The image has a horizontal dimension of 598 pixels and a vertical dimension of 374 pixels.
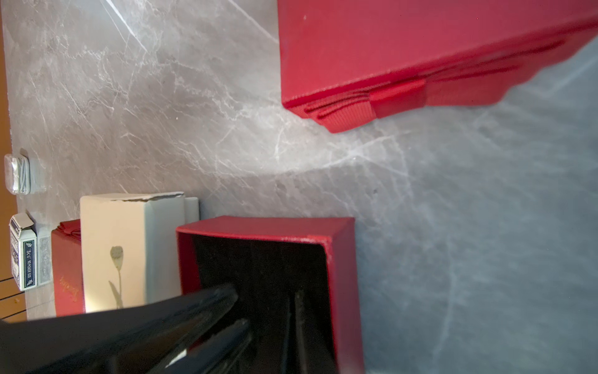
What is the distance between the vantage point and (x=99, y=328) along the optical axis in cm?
7.0

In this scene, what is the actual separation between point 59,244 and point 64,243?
0.050 feet

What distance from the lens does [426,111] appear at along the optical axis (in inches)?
3.08

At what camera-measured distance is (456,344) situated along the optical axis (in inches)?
3.04

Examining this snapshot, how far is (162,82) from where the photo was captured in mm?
158

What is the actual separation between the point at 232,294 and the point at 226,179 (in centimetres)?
6.1

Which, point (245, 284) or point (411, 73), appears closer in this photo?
point (411, 73)

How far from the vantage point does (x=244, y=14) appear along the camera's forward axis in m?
0.117

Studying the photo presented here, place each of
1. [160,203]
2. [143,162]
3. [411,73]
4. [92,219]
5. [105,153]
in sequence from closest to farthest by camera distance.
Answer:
[411,73] < [160,203] < [92,219] < [143,162] < [105,153]

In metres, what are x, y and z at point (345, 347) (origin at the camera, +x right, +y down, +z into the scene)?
(0.018, 0.052, 0.071)

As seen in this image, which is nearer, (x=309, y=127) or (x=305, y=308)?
(x=305, y=308)

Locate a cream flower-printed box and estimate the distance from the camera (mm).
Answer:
(113,252), 128 mm

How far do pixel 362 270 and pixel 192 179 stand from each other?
0.120m

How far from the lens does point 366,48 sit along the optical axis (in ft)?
0.220

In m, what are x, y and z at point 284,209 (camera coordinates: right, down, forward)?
(-0.004, 0.013, 0.111)

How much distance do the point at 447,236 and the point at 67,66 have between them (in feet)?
1.298

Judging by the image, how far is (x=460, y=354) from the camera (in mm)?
77

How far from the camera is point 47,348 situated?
6.2 cm
